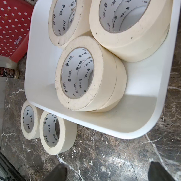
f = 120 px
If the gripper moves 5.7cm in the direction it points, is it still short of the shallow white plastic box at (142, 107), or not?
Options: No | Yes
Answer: Yes
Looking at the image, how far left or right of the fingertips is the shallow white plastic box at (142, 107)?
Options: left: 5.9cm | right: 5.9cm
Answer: right: 5.9cm
